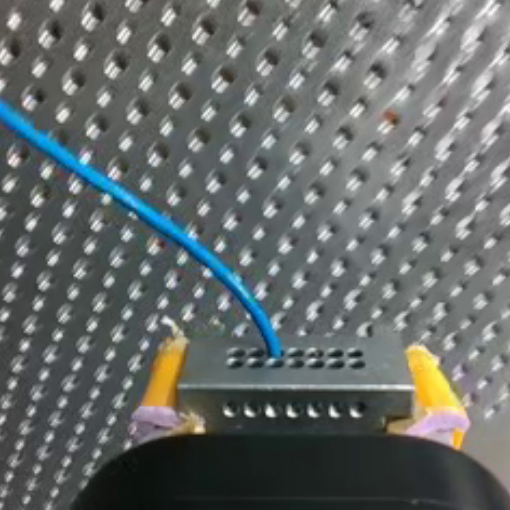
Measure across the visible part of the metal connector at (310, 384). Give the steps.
True span ≈ 4.3 cm
Opposite edges: (171, 386), (413, 383)
Span in pixels = √((413 − 171)² + (386 − 383)²) = 242 px
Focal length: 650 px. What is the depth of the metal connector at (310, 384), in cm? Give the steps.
Depth = focal length × true span ÷ span in pixels = 650 × 4.3 ÷ 242 = 11.5 cm
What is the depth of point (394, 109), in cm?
27.5
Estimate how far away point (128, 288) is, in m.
0.324
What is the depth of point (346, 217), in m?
0.300
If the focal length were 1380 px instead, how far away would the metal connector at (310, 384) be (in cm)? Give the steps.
Depth = focal length × true span ÷ span in pixels = 1380 × 4.3 ÷ 242 = 24.5 cm
